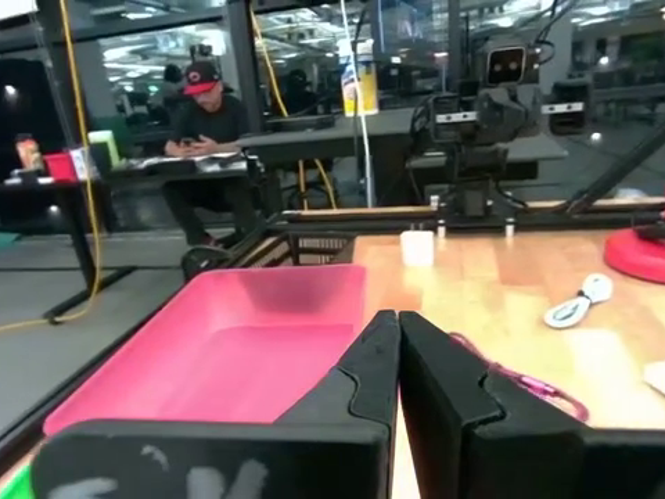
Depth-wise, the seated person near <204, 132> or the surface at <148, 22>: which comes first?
the seated person near <204, 132>
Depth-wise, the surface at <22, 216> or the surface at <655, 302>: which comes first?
the surface at <655, 302>
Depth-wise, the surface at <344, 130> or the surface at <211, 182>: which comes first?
the surface at <344, 130>
